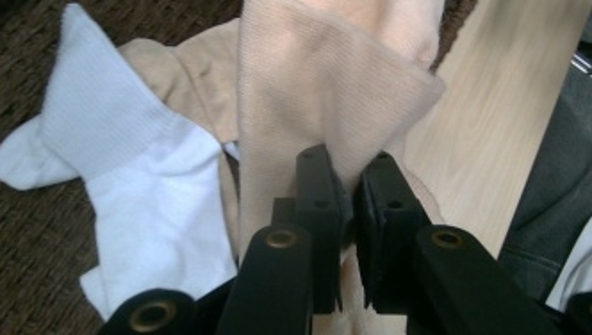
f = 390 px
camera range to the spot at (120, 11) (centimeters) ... 27.8
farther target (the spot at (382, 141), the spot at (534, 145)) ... spot at (534, 145)
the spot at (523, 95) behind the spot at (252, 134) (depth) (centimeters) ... 25.6
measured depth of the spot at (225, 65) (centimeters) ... 27.0
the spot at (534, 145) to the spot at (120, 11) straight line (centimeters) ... 37.2
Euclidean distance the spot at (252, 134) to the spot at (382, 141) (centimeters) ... 3.6
